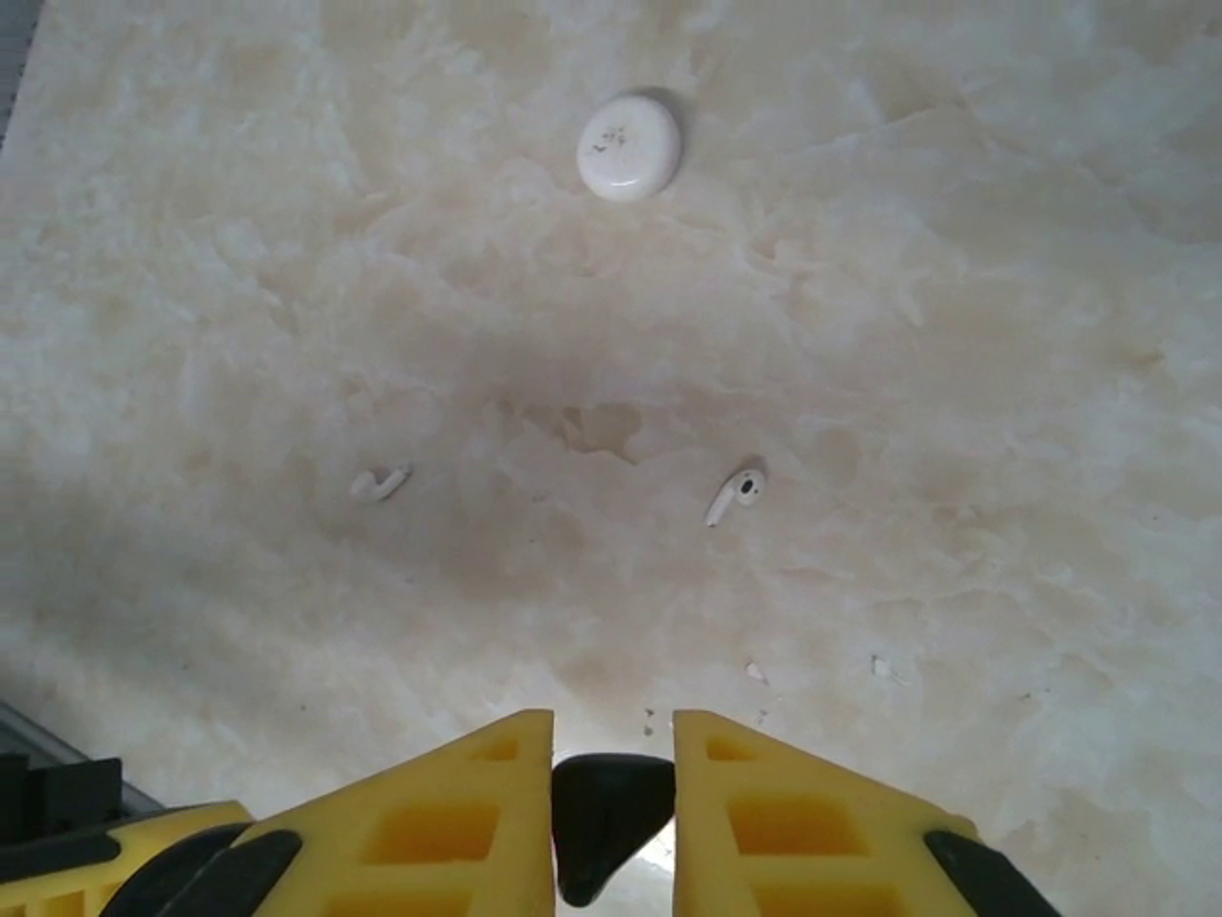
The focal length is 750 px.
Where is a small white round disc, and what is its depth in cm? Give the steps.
Position in the image: (629, 146)
Edge pixels: (590, 189), (670, 109)
Apparent size = sqrt((670 - 590)**2 + (189 - 109)**2) = 113 px
True size ~ 5.0 cm
Depth = focal length * true size / apparent size = 750 * 5.0 / 113 = 33.2 cm
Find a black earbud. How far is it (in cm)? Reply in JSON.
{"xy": [608, 818], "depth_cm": 9.2}
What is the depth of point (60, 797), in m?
0.193
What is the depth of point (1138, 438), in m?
0.279
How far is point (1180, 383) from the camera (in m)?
0.276
